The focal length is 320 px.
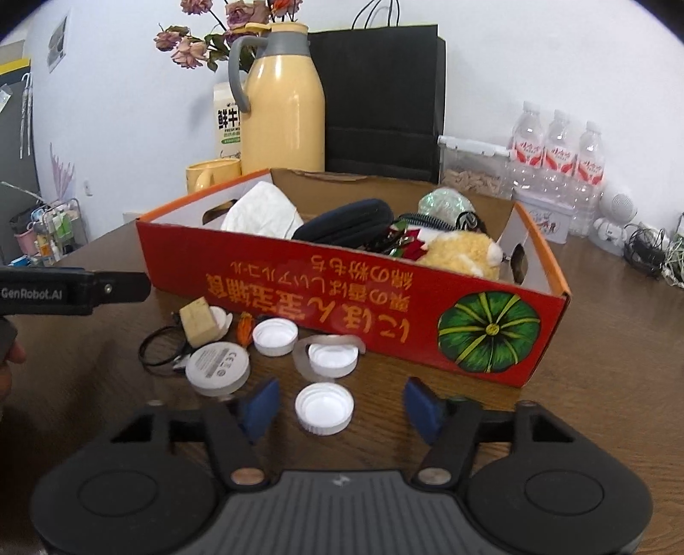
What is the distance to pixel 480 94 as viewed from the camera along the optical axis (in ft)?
1.485

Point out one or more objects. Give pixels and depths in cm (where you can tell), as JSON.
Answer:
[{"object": "tan block", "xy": [198, 320], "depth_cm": 19.4}, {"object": "snack container", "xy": [475, 171], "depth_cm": 42.8}, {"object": "dark pouch", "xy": [342, 224], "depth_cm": 19.8}, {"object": "black cable", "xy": [160, 350]}, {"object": "round white disc", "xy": [218, 367], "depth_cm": 17.7}, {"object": "red cardboard box", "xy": [385, 299], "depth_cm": 17.7}]

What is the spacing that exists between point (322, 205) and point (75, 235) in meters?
1.805

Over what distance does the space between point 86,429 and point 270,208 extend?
0.814ft

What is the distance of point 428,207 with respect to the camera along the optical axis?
1.005 feet

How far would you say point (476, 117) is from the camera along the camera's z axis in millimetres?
481

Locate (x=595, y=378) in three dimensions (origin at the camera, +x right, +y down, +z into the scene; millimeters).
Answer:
(191, 53, 180)

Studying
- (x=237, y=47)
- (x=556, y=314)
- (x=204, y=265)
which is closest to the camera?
(x=556, y=314)

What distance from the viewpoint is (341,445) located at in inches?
5.80

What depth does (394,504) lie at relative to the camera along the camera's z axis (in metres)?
0.048

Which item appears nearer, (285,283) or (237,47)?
(285,283)

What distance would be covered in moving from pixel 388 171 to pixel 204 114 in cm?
59.1

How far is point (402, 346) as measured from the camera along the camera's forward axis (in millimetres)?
192

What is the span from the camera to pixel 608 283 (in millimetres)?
314

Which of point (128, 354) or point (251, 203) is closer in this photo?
point (128, 354)

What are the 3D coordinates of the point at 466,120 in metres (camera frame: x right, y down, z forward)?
(0.235, -0.357, 0.494)

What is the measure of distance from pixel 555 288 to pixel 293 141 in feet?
1.341

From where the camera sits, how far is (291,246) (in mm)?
179
